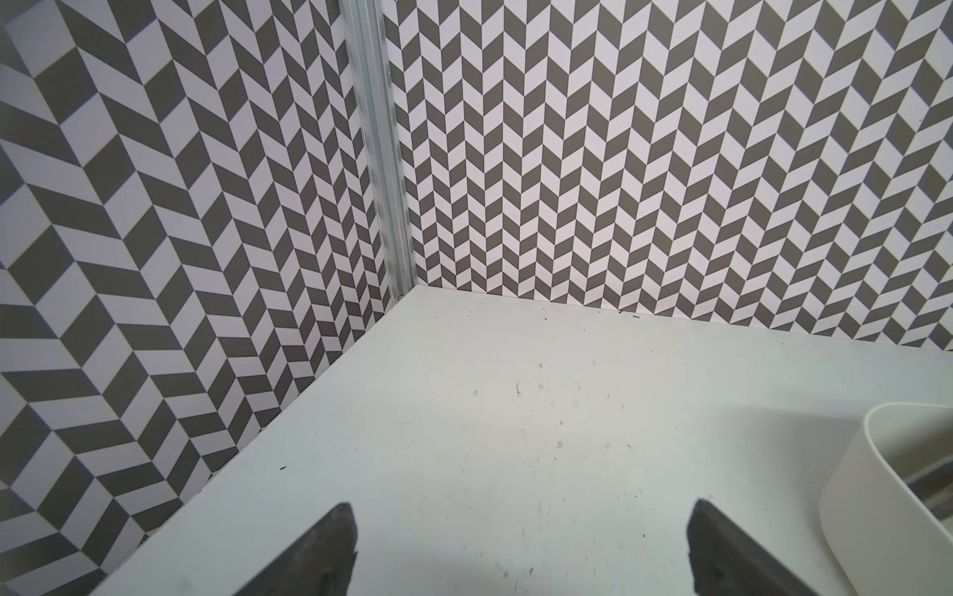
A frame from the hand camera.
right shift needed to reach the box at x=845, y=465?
Yep
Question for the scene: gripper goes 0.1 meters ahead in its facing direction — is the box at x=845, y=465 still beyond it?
Nope
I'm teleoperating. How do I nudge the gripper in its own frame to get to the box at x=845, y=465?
Right 0.213 meters, down 0.080 meters, forward 0.082 meters
